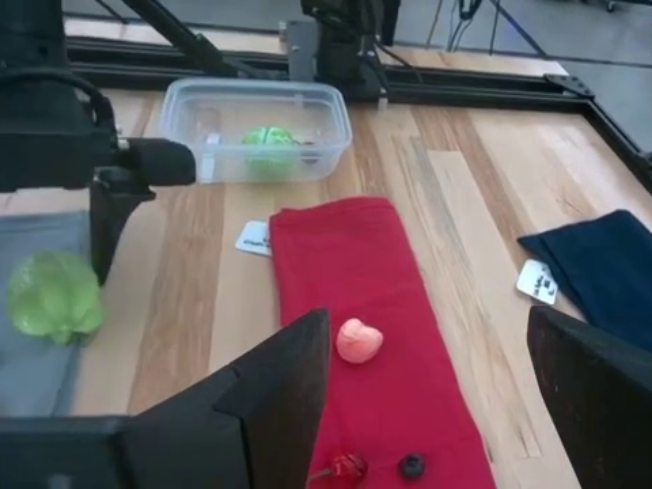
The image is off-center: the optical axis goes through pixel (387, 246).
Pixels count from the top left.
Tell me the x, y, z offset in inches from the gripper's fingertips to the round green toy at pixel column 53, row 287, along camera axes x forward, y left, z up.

(7.0, 9.1, -0.3)

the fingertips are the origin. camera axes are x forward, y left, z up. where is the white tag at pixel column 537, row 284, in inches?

(11.5, -4.9, -0.6)

